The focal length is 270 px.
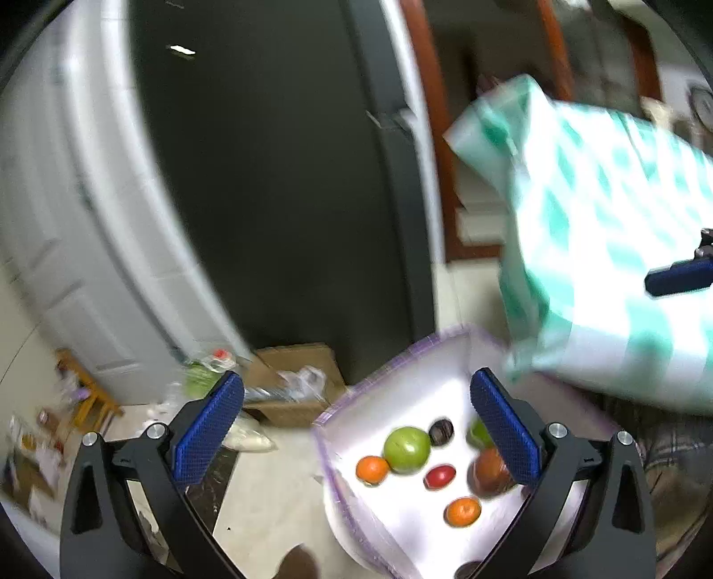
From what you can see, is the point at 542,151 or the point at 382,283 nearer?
the point at 542,151

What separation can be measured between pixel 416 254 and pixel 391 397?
34.0 centimetres

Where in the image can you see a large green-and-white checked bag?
(615, 250)

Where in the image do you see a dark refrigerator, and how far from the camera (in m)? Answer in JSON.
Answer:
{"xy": [276, 187], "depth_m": 0.551}

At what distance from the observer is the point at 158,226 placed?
638mm

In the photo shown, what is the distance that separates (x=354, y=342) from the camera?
2.705ft

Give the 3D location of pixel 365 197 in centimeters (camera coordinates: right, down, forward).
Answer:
(1.7, -19.8, 53.5)

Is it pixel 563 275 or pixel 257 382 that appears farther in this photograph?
pixel 257 382

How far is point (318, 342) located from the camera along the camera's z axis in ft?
2.798

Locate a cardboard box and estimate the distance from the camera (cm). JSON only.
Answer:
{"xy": [299, 379], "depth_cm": 84.0}

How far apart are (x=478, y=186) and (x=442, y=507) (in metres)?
2.644

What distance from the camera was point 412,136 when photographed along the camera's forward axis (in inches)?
17.30

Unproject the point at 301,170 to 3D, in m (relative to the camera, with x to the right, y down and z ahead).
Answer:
(-0.115, -0.256, 0.518)

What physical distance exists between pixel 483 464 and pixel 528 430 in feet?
0.886

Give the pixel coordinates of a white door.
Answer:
[67,223]

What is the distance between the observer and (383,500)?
29.4 centimetres

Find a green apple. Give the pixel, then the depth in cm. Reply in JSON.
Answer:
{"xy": [407, 449], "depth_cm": 30.3}

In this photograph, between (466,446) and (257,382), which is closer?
(466,446)

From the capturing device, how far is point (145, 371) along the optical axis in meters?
0.970

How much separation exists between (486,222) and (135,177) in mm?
2021

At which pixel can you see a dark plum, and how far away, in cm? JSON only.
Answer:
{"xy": [441, 432], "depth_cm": 33.8}

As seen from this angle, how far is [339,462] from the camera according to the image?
0.348 meters

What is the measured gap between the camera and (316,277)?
69.2cm
